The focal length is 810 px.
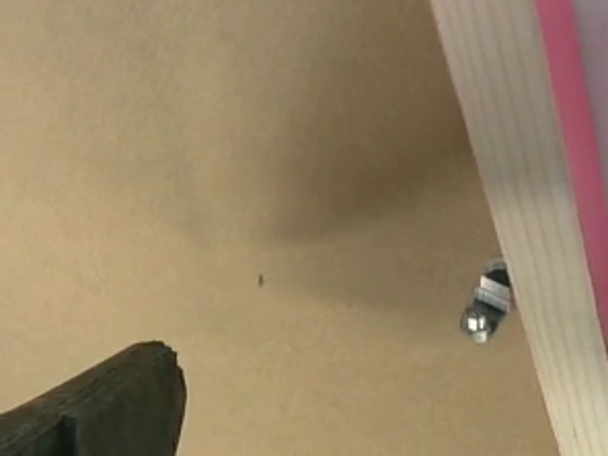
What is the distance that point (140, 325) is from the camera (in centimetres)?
22.6

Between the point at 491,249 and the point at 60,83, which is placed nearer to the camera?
the point at 491,249

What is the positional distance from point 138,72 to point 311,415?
0.103 meters

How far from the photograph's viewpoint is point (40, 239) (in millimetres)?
221

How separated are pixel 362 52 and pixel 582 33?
38 millimetres

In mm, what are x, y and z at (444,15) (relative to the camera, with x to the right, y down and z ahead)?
(20, -30, 114)

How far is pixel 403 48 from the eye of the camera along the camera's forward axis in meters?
0.136

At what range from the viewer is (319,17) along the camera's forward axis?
14.0 cm

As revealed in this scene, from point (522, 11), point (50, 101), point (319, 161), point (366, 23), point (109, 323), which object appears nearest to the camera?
point (522, 11)

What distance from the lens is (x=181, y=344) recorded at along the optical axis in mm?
224

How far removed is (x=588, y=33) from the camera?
0.124 metres

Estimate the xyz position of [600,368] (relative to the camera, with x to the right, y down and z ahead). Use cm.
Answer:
(5.5, 2.6, 14.2)

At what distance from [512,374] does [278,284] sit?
0.190ft

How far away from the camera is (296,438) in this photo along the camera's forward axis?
23.2 centimetres

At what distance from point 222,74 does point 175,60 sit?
0.010 m

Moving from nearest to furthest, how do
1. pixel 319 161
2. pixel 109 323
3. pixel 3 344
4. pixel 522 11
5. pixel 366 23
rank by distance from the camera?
pixel 522 11 → pixel 366 23 → pixel 319 161 → pixel 109 323 → pixel 3 344

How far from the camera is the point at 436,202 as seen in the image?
0.506 ft

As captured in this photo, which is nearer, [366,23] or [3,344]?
[366,23]

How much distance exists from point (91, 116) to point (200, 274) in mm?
45

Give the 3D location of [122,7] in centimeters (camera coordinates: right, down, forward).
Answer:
(-3.3, -4.1, 15.8)

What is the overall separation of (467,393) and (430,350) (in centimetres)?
1.5

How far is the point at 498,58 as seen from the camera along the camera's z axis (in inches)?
4.48

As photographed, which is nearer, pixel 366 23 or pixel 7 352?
pixel 366 23
